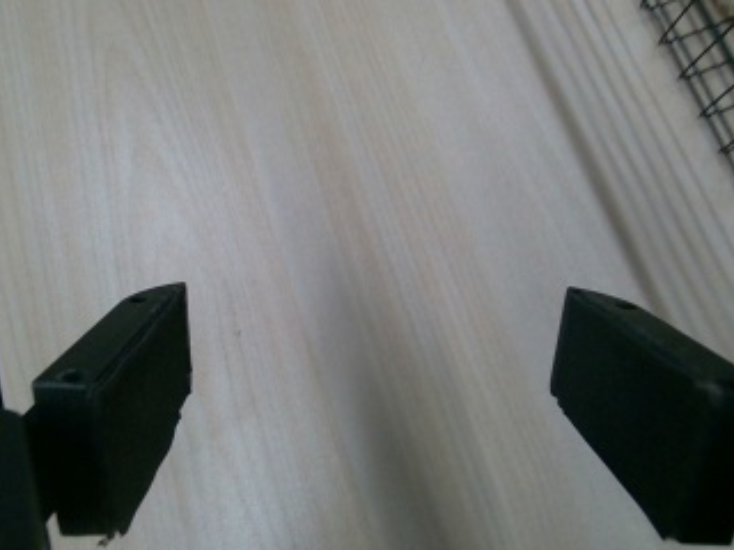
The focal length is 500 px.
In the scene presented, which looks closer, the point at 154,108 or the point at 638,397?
the point at 638,397

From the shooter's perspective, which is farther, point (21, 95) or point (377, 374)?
point (21, 95)

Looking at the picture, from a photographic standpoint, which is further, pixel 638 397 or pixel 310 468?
pixel 310 468

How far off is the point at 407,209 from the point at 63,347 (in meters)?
0.12

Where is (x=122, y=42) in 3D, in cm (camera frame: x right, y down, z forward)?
(-9.2, -8.8, 18.0)

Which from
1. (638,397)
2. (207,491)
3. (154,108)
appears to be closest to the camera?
(638,397)

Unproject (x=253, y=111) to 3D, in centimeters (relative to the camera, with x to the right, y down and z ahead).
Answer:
(-4.0, -5.8, 17.2)

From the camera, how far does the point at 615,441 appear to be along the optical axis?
0.276 ft

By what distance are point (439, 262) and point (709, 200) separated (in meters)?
0.08

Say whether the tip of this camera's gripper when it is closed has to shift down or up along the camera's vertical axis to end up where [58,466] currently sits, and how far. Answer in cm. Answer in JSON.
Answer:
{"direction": "down", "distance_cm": 1.9}

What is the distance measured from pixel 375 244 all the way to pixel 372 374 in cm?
4.1

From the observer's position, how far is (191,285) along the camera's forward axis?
162 mm

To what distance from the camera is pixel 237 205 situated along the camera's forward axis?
0.545 ft

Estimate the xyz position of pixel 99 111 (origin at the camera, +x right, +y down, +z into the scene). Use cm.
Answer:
(-9.9, -6.1, 17.5)

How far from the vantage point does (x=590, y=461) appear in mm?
148

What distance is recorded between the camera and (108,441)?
0.207ft

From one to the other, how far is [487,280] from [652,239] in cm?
5.1

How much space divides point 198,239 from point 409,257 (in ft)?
0.23

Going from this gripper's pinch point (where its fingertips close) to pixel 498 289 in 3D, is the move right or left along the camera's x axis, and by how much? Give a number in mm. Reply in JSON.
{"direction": "right", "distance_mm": 41}

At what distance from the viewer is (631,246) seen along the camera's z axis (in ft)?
0.52

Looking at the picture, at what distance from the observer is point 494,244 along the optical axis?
0.16 m

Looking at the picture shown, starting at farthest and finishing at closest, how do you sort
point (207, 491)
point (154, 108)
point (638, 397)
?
point (154, 108), point (207, 491), point (638, 397)

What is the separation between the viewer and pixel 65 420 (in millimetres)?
60

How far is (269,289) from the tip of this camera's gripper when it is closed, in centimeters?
5.7

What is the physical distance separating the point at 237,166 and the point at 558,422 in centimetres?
13.0

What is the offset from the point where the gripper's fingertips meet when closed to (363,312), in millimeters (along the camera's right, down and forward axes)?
(0, 5, 45)

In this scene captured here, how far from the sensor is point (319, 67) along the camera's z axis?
0.570 ft
